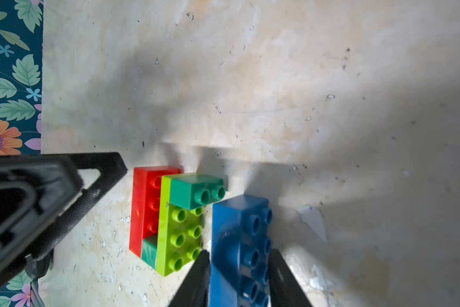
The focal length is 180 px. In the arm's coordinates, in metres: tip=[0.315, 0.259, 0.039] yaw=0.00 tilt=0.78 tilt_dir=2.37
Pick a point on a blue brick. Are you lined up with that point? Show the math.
Blue brick: pixel (238, 228)
Where the gripper would land if lowered vertically: (234, 259)
Gap right in the picture: about 0.009 m
Gap up in the picture: about 0.019 m
Picture right, in the arm's axes = (cos(yaw), sin(yaw)) = (cos(0.00), sin(0.00)) = (1.000, 0.000)
Picture up, in the arm's axes = (-sin(yaw), cos(yaw)) = (0.000, 1.000)
Move = gap right * picture right + gap up * picture up = 0.009 * (1.000, 0.000) + 0.019 * (0.000, 1.000) = (0.009, 0.019) m
Target = tip + move = (0.315, 0.259) + (0.009, 0.019) = (0.324, 0.278) m
Distance to move = sqrt(0.009^2 + 0.019^2) = 0.021 m
Lined up (within 0.02 m)? 0.021 >= 0.02, so no
